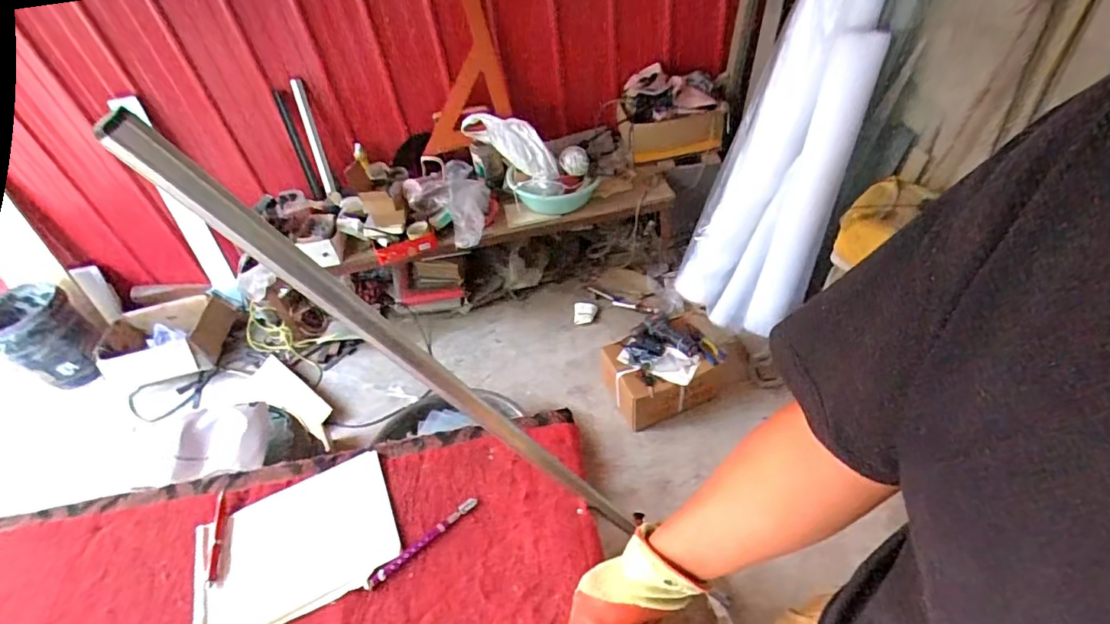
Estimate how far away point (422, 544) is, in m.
0.690
